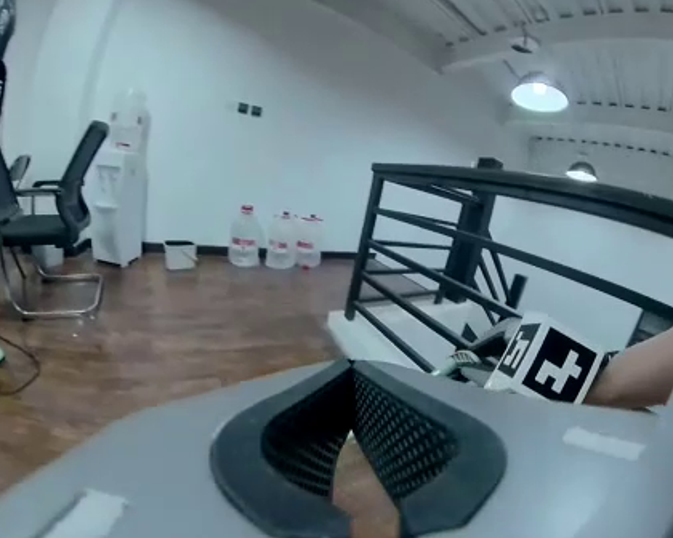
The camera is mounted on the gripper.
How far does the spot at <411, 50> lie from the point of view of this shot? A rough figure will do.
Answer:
1.9 m
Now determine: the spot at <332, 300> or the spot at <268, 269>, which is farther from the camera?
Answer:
The spot at <268, 269>
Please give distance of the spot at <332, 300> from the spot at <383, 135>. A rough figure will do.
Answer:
1.7 m
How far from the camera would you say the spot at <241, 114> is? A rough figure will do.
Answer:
1.6 m
